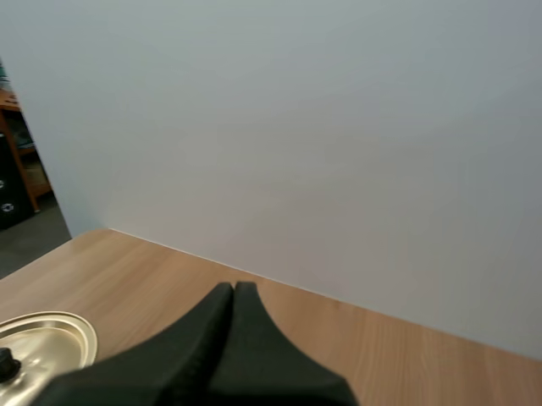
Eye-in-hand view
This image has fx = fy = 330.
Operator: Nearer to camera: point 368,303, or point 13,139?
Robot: point 368,303
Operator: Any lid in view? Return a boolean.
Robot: true
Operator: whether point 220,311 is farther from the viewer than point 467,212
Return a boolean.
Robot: false
